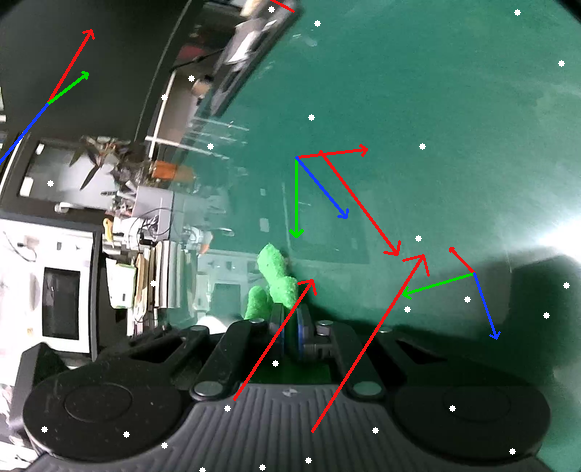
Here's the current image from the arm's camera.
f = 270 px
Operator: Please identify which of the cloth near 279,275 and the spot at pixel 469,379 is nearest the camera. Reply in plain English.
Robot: Out of the cloth near 279,275 and the spot at pixel 469,379, closest to the camera is the spot at pixel 469,379.
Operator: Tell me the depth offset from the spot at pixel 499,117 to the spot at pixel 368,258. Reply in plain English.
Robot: Relative to the spot at pixel 499,117, the spot at pixel 368,258 is further back by 0.057 metres.
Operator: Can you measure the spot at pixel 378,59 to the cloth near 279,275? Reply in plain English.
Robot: The 3D distance between the spot at pixel 378,59 and the cloth near 279,275 comes to 0.156 metres.
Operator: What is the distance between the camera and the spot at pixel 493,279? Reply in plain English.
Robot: The distance between the lens and the spot at pixel 493,279 is 0.081 metres.
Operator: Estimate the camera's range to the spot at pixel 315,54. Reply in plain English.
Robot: Seen from the camera, the spot at pixel 315,54 lies at a depth of 0.191 metres.
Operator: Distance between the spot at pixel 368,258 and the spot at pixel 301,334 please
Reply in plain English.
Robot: distance from the spot at pixel 368,258 to the spot at pixel 301,334 is roughly 0.057 metres
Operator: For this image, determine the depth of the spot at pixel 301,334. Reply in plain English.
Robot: The range from the camera to the spot at pixel 301,334 is 0.100 metres.
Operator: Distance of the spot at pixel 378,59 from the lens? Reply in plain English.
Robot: Seen from the camera, the spot at pixel 378,59 lies at a depth of 0.136 metres.
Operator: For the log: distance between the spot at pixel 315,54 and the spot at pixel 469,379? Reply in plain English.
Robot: The real-world distance between the spot at pixel 315,54 and the spot at pixel 469,379 is approximately 0.247 metres.
